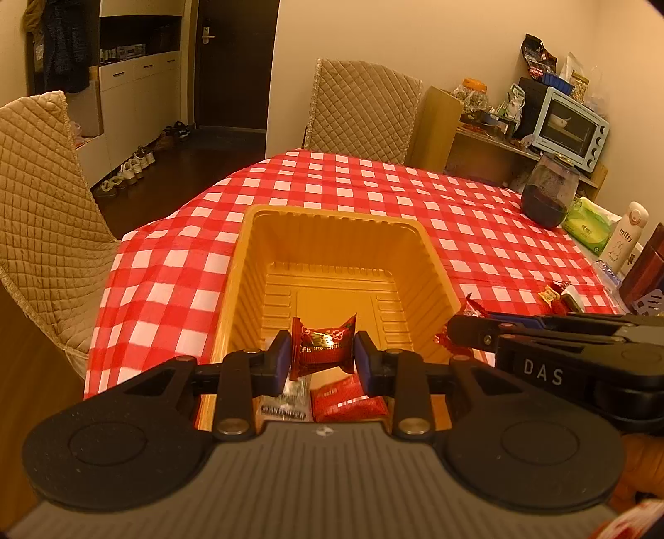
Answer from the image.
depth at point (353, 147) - 121.9 cm.
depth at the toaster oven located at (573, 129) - 99.5 cm.
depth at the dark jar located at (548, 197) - 55.8 cm.
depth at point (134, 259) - 35.8 cm.
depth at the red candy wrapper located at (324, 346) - 14.5 cm.
